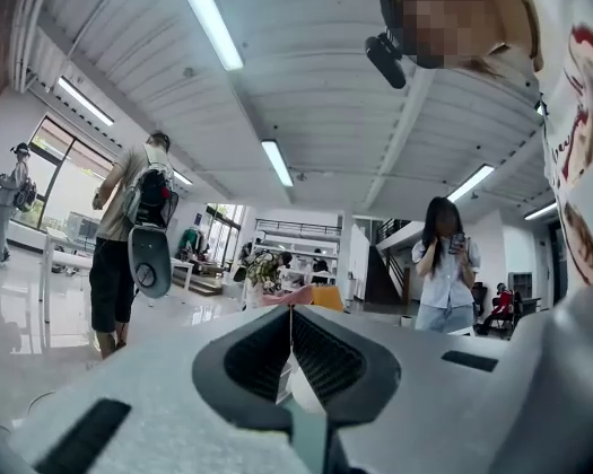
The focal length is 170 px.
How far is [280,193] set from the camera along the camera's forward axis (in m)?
4.373

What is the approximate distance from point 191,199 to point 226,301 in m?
3.293

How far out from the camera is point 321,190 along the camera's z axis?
383.3cm

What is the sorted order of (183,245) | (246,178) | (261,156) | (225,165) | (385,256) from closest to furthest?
(261,156), (225,165), (246,178), (183,245), (385,256)

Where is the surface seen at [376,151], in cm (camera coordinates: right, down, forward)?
(126.3, -130.7, 232.9)

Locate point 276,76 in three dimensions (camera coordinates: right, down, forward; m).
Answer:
(-0.204, -1.727, 1.369)

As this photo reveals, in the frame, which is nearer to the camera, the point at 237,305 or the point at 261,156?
the point at 261,156

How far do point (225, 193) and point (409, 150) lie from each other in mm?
4498

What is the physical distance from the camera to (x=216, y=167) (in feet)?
11.162

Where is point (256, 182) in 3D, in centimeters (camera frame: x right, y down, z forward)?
(-95.4, -132.1, 390.2)

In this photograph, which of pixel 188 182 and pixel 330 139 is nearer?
pixel 330 139

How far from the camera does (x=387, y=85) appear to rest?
4.160 feet

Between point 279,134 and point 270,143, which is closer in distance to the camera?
point 270,143

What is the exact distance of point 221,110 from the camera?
6.125ft

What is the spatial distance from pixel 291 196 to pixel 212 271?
379.1 centimetres

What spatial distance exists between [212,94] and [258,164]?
1.610 m

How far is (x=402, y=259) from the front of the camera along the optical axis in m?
6.031

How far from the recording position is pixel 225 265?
586.8cm

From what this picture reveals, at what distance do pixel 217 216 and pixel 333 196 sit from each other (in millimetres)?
3784

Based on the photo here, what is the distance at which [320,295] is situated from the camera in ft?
6.594

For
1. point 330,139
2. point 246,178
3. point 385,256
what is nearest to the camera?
point 330,139

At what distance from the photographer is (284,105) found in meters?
1.759

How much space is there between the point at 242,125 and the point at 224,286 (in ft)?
12.823
